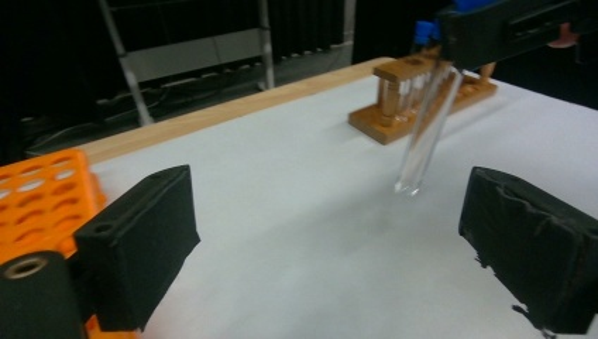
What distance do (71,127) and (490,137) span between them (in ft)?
6.395

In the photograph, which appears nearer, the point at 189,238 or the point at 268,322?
the point at 189,238

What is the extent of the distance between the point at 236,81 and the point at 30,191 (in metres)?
1.996

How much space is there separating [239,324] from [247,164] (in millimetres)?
177

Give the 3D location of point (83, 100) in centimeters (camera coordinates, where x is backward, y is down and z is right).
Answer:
(-141.9, -32.2, -100.2)

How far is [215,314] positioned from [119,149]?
0.298m

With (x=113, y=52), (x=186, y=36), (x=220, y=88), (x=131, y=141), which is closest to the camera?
(x=131, y=141)

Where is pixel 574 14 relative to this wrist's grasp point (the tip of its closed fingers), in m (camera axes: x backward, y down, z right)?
(-0.006, -0.067, 0.096)

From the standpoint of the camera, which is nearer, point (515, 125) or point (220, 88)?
point (515, 125)

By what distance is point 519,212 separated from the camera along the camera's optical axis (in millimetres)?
68

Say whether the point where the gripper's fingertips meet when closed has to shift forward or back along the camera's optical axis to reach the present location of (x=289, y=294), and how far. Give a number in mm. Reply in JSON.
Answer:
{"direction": "forward", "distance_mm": 107}

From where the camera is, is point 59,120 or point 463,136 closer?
point 463,136

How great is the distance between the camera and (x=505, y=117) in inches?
16.20

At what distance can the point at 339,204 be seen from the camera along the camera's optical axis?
0.290 meters

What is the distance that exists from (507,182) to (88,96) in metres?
1.701

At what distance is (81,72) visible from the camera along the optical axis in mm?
1328

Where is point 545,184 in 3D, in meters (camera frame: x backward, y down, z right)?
(-0.306, 0.015, 0.249)

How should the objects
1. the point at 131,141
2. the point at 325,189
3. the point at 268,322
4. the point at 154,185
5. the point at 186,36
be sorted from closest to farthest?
the point at 154,185 < the point at 268,322 < the point at 325,189 < the point at 131,141 < the point at 186,36

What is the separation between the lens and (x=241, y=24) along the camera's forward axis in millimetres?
2000

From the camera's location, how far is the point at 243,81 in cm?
212.2

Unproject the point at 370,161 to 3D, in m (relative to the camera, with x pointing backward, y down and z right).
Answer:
(-0.341, -0.009, 0.080)

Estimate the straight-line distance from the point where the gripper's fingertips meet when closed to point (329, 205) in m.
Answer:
0.180

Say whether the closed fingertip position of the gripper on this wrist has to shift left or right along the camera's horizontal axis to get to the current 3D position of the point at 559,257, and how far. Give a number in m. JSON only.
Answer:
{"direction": "right", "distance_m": 0.040}

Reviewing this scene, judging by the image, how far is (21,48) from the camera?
133.1cm

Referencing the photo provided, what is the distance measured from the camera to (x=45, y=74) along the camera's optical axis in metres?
1.382

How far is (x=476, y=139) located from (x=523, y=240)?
0.352m

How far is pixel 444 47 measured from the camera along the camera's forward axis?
137 millimetres
